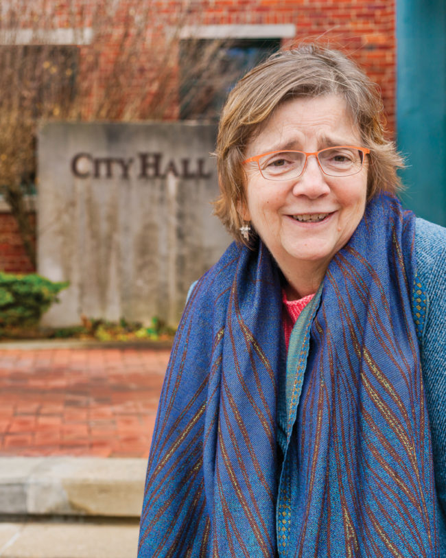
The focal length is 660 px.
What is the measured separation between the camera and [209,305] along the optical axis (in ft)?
5.40

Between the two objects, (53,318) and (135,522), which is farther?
(53,318)

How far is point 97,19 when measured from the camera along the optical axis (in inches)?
329

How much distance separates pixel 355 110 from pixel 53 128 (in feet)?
22.2

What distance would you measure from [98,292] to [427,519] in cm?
664

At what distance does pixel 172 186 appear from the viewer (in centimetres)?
770

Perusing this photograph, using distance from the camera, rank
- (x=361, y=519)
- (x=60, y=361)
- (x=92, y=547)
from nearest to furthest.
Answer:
1. (x=361, y=519)
2. (x=92, y=547)
3. (x=60, y=361)

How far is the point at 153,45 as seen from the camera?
27.9ft

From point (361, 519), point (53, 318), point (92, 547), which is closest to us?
point (361, 519)

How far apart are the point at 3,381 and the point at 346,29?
254 inches

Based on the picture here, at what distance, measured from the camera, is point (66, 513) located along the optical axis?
3.31m

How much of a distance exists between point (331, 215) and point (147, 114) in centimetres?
750

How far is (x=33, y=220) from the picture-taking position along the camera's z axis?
8.88 metres

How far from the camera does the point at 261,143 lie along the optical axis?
1.54 m

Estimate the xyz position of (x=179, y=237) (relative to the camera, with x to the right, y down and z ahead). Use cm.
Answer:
(-51, -49, 768)

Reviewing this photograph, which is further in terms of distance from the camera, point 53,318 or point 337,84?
point 53,318

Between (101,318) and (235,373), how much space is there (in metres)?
6.36

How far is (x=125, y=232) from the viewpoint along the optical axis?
25.2 feet

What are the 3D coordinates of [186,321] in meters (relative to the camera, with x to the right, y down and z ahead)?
(-0.09, 0.11, 1.67)

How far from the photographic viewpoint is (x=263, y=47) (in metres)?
9.11

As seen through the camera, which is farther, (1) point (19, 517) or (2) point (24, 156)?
(2) point (24, 156)

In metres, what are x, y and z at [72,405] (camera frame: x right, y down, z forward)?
(-1.10, 0.92, 4.84)

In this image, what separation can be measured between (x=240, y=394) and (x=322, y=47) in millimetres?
878
